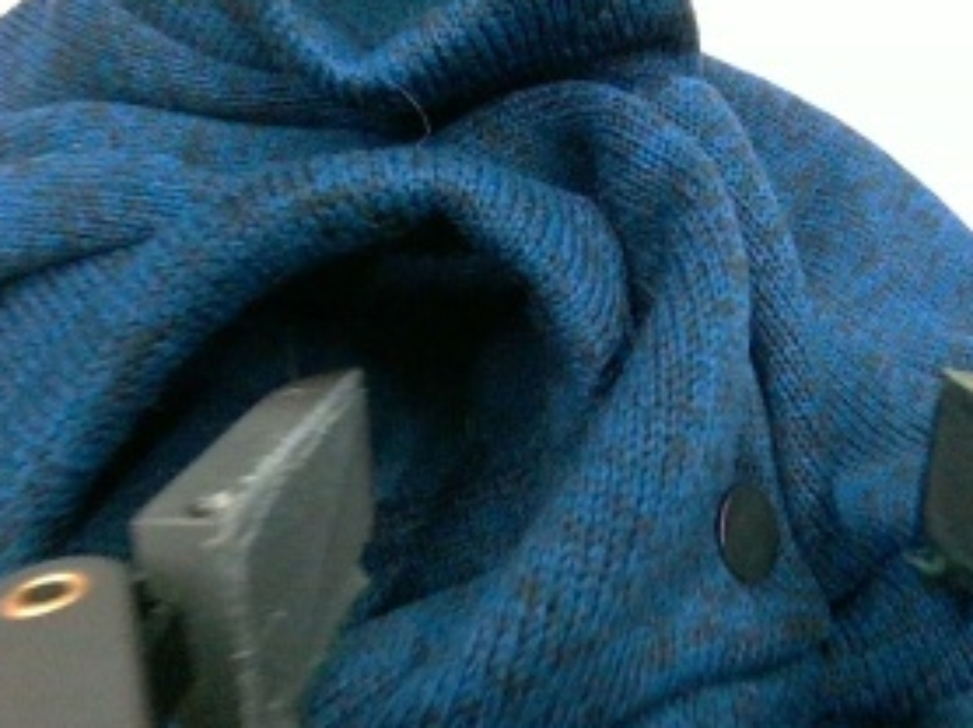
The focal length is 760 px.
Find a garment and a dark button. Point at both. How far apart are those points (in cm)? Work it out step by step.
Garment: at (540, 264), depth ≈ 9.0 cm
Dark button: at (747, 530), depth ≈ 9.5 cm
Offset across the image ≈ 4.1 cm
Depth offset = 9.5 - 9.0 = 0.5 cm
Distance = √(offset across the image² + depth offset²) = √(4.1² + 0.5²) = 4.1 cm
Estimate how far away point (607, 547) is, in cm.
8.7
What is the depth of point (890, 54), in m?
0.204
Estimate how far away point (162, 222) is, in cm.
9.4
